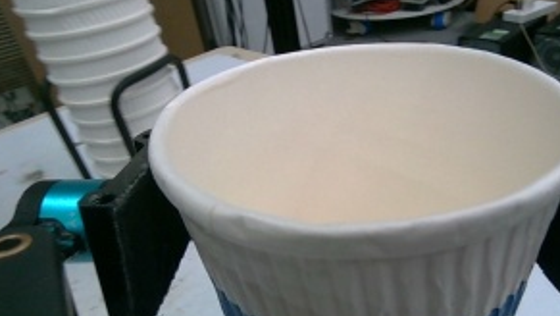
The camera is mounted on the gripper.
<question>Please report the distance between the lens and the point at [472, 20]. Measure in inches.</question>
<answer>roughly 111.9 inches</answer>
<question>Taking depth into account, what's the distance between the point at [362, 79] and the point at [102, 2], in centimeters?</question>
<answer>roughly 21.8 centimeters</answer>
